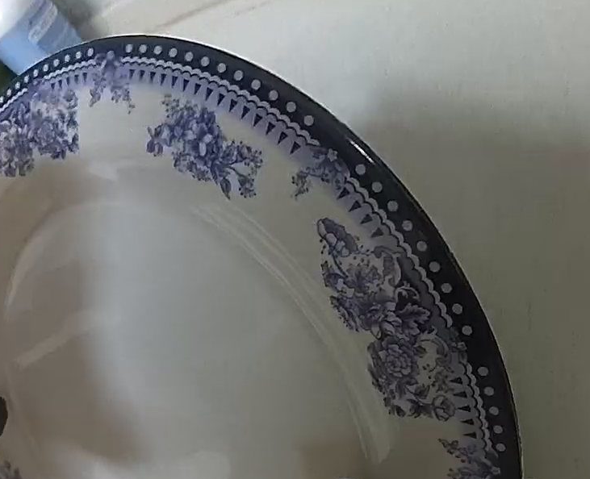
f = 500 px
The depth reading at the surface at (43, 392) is 17.4 cm.
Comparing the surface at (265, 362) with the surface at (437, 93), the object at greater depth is the surface at (437, 93).
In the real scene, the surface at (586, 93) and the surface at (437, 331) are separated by 22.2 cm, point to point.
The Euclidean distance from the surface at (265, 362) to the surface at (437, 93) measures 20.2 cm.
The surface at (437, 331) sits 9.7 cm from the camera.
